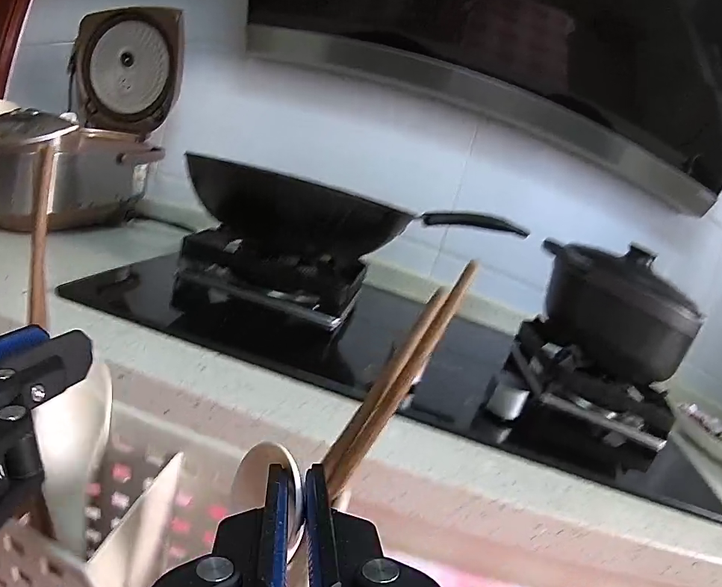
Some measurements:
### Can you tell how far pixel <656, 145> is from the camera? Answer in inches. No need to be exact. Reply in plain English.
About 26 in.

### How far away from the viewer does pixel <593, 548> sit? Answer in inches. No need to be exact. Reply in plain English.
The camera is 12 in from pixel <593, 548>.

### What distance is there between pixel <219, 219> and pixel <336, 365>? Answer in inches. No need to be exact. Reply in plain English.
Around 10 in, point to point.

